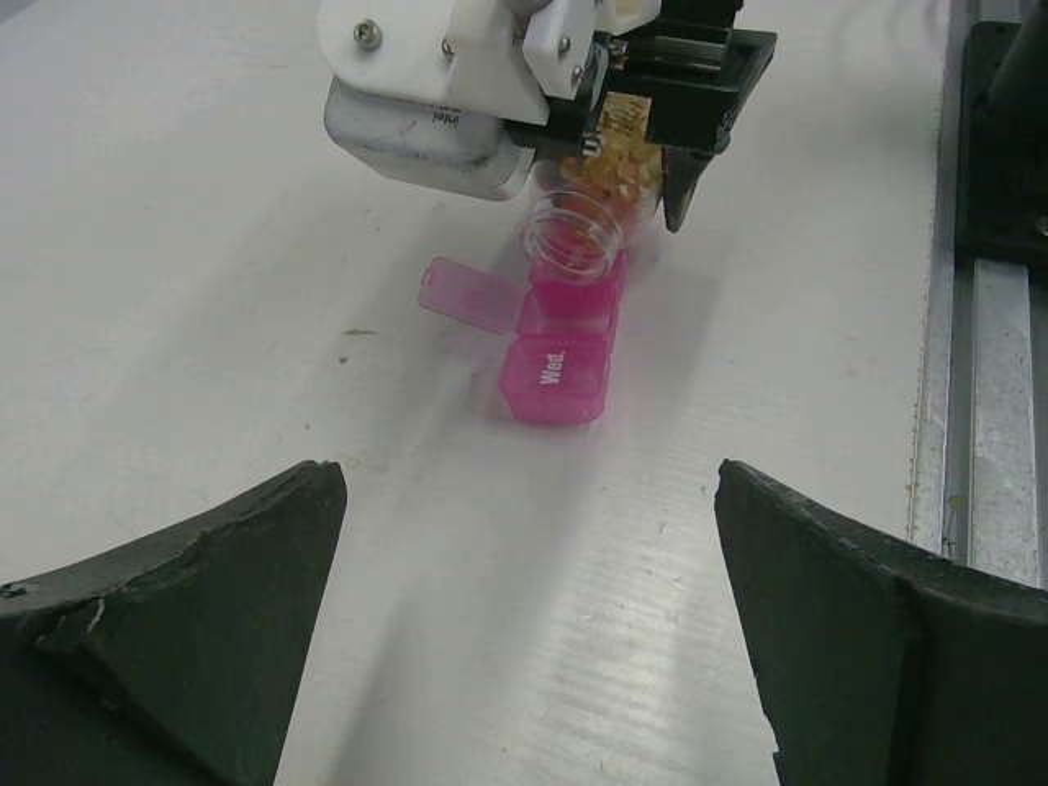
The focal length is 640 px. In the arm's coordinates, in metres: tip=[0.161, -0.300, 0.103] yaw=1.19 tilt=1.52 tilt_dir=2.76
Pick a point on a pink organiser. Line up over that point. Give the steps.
Pink organiser: at (565, 323)
Where the gripper would land: (549, 601)
Error right in the picture ≈ 0.010 m
Error up in the picture ≈ 0.104 m
Picture right, in the arm's axes = (cos(yaw), sin(yaw)) = (cos(1.19), sin(1.19)) = (0.372, 0.928)
Picture up, in the arm's axes = (-sin(yaw), cos(yaw)) = (-0.928, 0.372)
Move = error right × picture right + error up × picture up = 0.010 × (0.372, 0.928) + 0.104 × (-0.928, 0.372) = (-0.093, 0.048) m
Target = tip + move = (0.161, -0.300) + (-0.093, 0.048) = (0.068, -0.252) m
Length of the move = √((-0.093)² + 0.048²) = 0.105 m
Lined up before moving (within 0.02 m)? 0.105 ≥ 0.02, so no
